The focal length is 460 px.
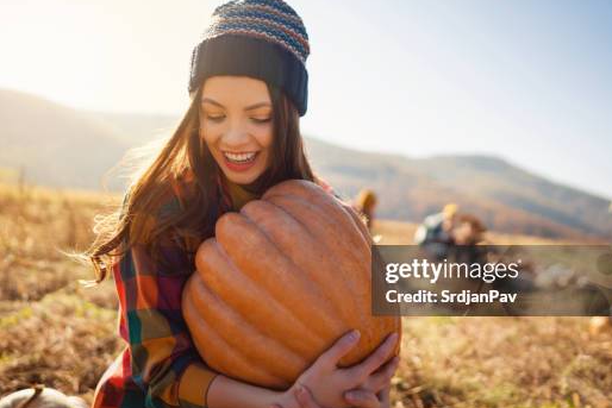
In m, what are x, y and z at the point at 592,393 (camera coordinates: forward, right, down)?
(3.49, 2.17, 1.43)

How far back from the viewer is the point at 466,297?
3.81 m

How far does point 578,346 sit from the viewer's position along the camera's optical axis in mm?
5039

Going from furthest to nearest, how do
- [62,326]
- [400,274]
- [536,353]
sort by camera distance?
[536,353] → [62,326] → [400,274]

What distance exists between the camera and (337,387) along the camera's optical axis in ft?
5.19

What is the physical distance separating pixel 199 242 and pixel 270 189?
0.40 m

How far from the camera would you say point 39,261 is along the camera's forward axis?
234 inches

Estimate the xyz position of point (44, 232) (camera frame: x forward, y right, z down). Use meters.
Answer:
(7.12, -4.05, 0.44)

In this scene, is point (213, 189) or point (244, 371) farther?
point (213, 189)

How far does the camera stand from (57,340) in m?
3.56

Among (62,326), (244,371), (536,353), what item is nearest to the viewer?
(244,371)

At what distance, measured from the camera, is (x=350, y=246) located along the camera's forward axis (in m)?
1.77

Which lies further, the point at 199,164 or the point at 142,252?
the point at 199,164

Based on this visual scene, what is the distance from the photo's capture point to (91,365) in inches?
132

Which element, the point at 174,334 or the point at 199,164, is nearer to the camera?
the point at 174,334

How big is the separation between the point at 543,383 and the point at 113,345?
3.62 m

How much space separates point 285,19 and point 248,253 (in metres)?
1.12

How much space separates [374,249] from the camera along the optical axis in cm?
198

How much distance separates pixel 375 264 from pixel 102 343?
2804 millimetres

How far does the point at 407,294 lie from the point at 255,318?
0.92 meters

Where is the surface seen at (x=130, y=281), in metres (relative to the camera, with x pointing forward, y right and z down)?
(1.89, -0.72, 0.32)

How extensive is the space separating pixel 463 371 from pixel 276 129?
274cm

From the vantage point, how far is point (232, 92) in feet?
6.50
